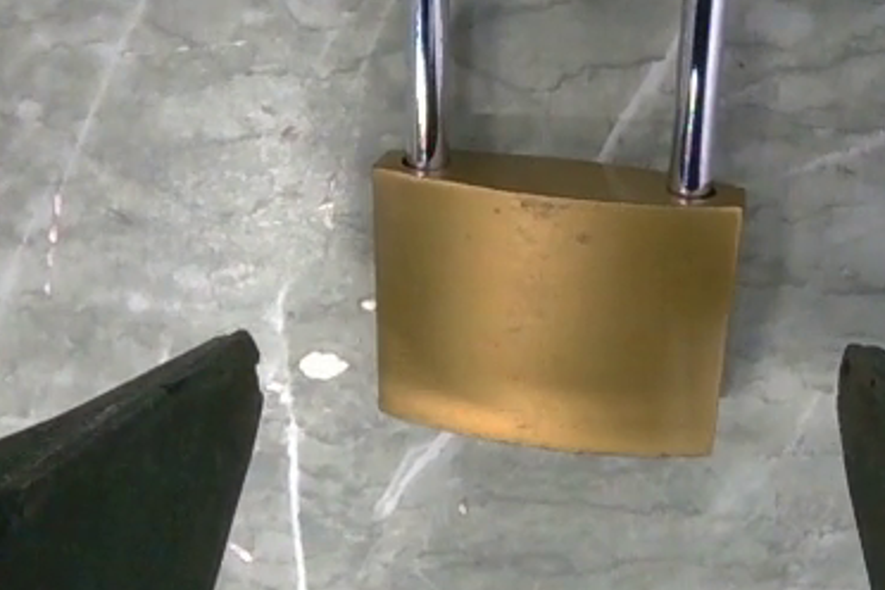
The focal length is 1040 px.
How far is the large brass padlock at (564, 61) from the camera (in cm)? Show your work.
Physical size: about 4.6 cm
Edge pixels: (412, 61), (719, 61)
Size in pixels = 719 - 412 = 307 px
Distance = focal length * physical size / size in pixels = 1040 * 4.6 / 307 = 15.6 cm
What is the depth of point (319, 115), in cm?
16.8
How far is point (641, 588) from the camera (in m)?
0.199
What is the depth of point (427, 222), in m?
0.157
